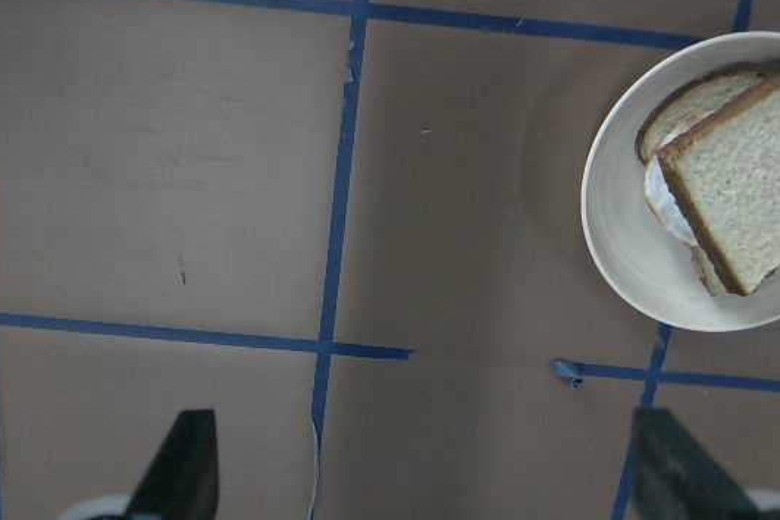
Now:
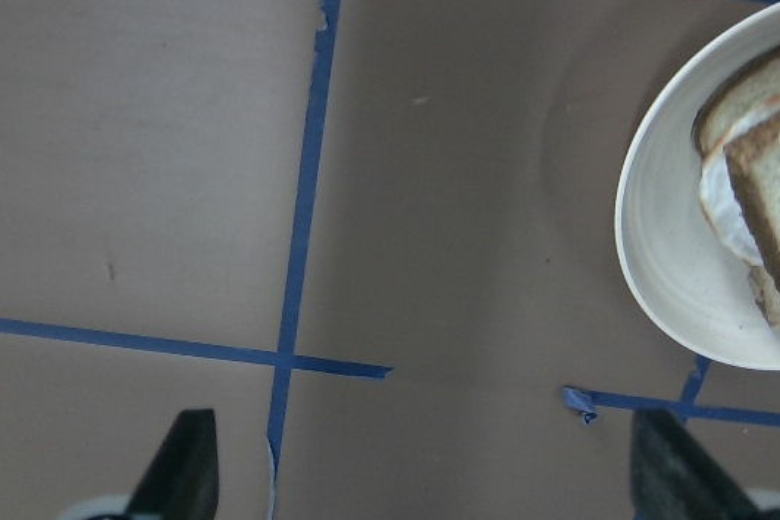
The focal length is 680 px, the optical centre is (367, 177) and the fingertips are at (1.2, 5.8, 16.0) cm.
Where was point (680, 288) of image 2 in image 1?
[640, 270]
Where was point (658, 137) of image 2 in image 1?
[610, 152]
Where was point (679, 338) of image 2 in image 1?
[643, 309]
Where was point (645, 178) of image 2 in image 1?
[603, 184]
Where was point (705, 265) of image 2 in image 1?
[657, 250]
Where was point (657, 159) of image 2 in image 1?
[611, 169]
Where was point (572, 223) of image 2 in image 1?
[550, 223]
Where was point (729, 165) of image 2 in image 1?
[661, 165]
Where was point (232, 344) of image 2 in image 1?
[282, 335]
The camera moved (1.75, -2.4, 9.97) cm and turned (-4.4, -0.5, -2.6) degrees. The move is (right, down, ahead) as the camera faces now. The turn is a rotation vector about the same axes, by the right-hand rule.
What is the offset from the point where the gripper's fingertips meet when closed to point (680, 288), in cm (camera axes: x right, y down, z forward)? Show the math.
Same point in image 1: (640, 270)
Lens distortion: small
Corrected for the turn = (640, 270) rotated by (4.4, 0.5, 2.6) degrees = (641, 230)
Shift in y = 230 - 288 = -58 px
Pixels from centre = 230 - 177 = 53 px
Depth = (focal length · move down - pixels from centre · move ahead) / shift = (680 · (-2.4) - 53 · 9.97) / (-58) = (-1632 - 528.41) / (-58) = -2160.41 / (-58) = 37.2 cm
Right of the camera = (x - centre x) · depth / focal length = (680 - 367) · 37.2 / 680 = 17.1 cm
Down from the camera = (y - centre y) · depth / focal length = (288 - 177) · 37.2 / 680 = 6.1 cm
From the fingertips = (right, down, depth) - fingertips = (17.1, 6.1, 37.2) - (1.2, 5.8, 16.0) = (15.9, 0.3, 21.2) cm
Would closing now pinch that exact spot? no
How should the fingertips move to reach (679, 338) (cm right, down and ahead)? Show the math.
Same point in image 1: (643, 309)
Lens distortion: small
Corrected for the turn = (643, 309) rotated by (4.4, 0.5, 2.6) degrees = (641, 268)
Shift in y = 268 - 338 = -70 px
Pixels from centre = 268 - 177 = 91 px
Depth = (focal length · move down - pixels from centre · move ahead) / shift = (680 · (-2.4) - 91 · 9.97) / (-70) = (-1632 - 907.27) / (-70) = -2539.27 / (-70) = 36.3 cm
Right of the camera = (x - centre x) · depth / focal length = (679 - 367) · 36.3 / 680 = 16.7 cm
Down from the camera = (y - centre y) · depth / focal length = (338 - 177) · 36.3 / 680 = 8.6 cm
From the fingertips = (right, down, depth) - fingertips = (16.7, 8.6, 36.3) - (1.2, 5.8, 16.0) = (15.5, 2.8, 20.3) cm
Would closing now pinch that exact spot? no
